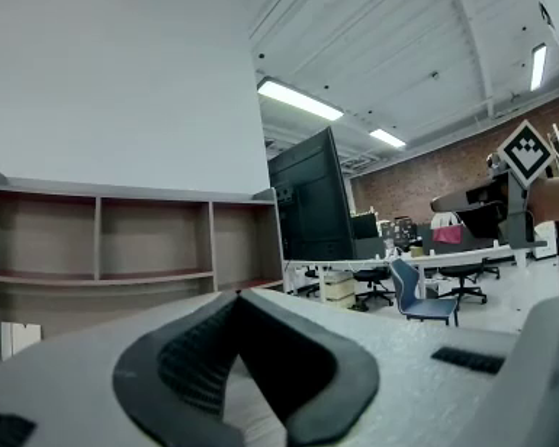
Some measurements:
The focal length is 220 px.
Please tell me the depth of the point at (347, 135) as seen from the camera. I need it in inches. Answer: 153.4 inches
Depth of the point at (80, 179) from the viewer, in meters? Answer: 0.466 meters
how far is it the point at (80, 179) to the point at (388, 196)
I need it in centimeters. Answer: 561.8 centimeters
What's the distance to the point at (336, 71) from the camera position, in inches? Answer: 87.7 inches
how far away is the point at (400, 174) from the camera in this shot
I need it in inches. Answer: 191.3 inches
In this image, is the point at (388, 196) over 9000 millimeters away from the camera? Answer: no
